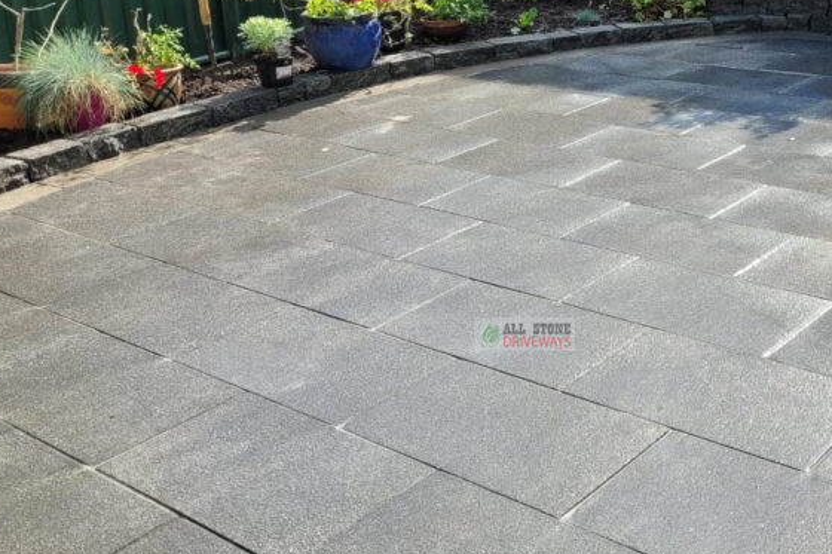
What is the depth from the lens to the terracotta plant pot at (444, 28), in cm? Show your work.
Opposite edges: (421, 29), (468, 30)
Actual size across the view ≈ 38.1 cm
Size in the image = √((468 − 421)² + (30 − 29)²) = 47 px
Focal length ≈ 1100 px
Distance from the camera = focal length × actual size / size in the image = 1100 × 38.1 / 47 = 891.7 cm
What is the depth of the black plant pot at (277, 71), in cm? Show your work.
Opposite edges: (256, 71), (294, 71)
Actual size across the view ≈ 26.3 cm
Size in the image = 294 − 256 = 38 px
Distance from the camera = focal length × actual size / size in the image = 1100 × 26.3 / 38 = 761.3 cm
